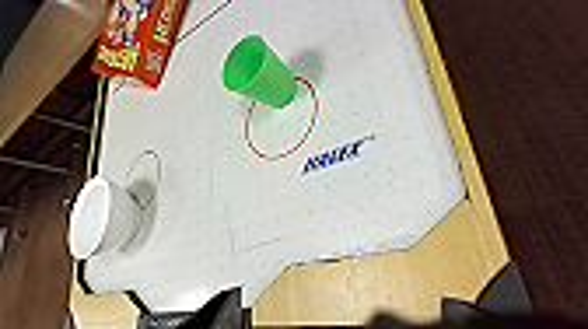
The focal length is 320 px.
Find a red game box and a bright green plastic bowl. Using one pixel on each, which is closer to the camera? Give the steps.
Red game box: at (134, 43), depth ≈ 65.8 cm
Bright green plastic bowl: at (257, 78), depth ≈ 36.8 cm
Comparison: 36.8 < 65.8
Closer to the camera: bright green plastic bowl
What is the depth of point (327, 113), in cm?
39.2
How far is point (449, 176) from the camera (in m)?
0.293
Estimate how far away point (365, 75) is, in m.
0.372
